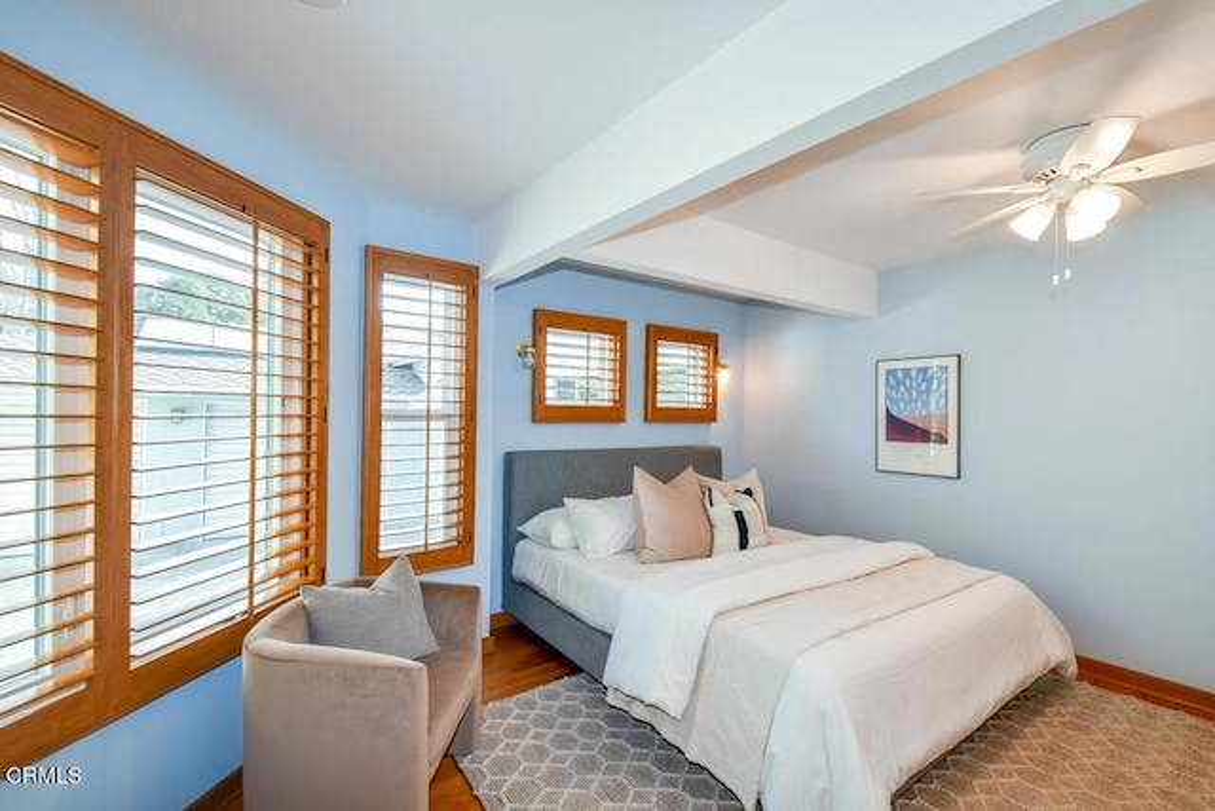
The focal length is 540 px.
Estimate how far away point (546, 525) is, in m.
3.33
